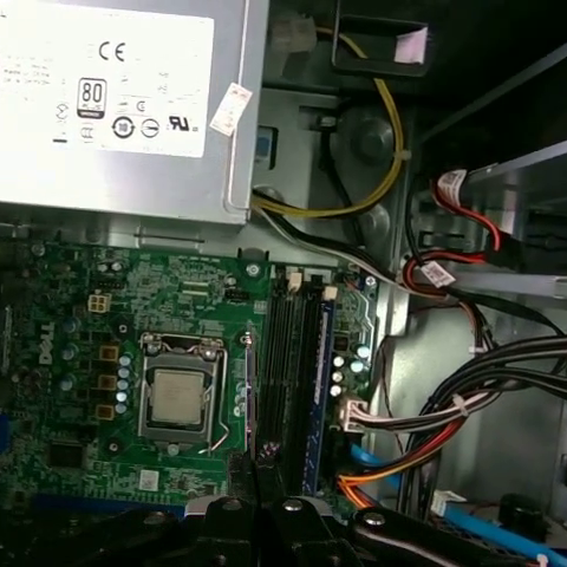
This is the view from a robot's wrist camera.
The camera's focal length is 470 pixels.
Q: Which would less easily pass through a narrow gap, the green circuit board @ (88, 307) or the CPU socket @ (184, 366)?
A: the green circuit board
Q: One statement says the CPU socket @ (184, 366) is right of the image centre; another says it is left. Which should be accepted, the second or the first?
A: the second
Q: To get the green circuit board @ (88, 307) more centred, should the arm rotate the camera a bit left?
A: yes
